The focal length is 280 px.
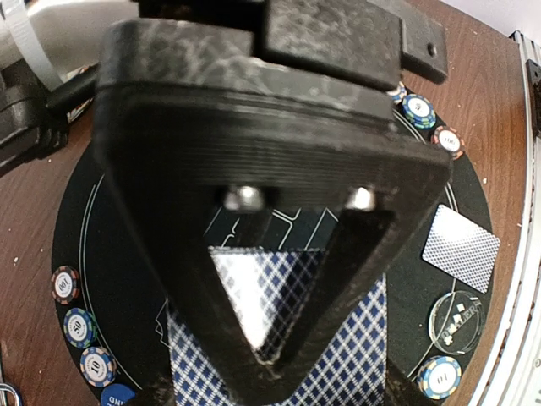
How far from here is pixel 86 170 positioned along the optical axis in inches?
11.09

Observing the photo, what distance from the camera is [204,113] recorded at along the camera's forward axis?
0.097 ft

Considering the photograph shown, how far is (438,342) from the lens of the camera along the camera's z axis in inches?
8.23

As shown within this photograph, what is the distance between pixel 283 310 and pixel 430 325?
0.213 meters

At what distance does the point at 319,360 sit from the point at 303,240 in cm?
18.3

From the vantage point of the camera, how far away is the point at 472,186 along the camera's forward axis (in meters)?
0.259

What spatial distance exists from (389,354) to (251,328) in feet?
0.658

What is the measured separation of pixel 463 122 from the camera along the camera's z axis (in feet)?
0.947

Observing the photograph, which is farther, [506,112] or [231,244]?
[506,112]

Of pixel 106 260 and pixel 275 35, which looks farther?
pixel 106 260

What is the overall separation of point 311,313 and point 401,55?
0.056 m

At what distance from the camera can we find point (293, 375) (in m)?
0.062

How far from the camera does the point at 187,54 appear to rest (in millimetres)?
28

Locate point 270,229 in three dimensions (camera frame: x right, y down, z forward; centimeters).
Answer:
(-0.6, 1.6, 25.3)

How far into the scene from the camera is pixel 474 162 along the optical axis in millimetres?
271

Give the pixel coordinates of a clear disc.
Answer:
[456,321]

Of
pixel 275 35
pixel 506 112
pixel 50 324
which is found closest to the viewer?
pixel 275 35

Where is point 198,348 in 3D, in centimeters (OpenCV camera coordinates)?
(-2.0, 3.6, 6.6)
